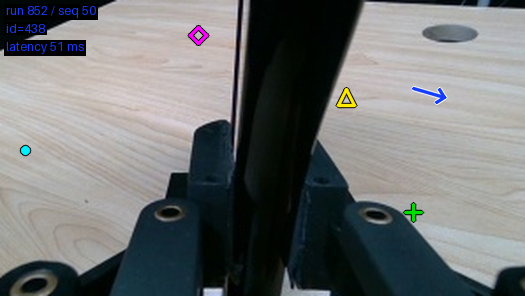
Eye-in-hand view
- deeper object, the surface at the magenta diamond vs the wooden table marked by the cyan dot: the surface at the magenta diamond
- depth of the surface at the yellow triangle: 32.7 cm
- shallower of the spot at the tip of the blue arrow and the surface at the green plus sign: the surface at the green plus sign
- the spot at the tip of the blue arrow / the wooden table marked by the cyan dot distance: 34.4 cm
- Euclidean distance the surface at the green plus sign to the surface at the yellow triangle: 13.1 cm
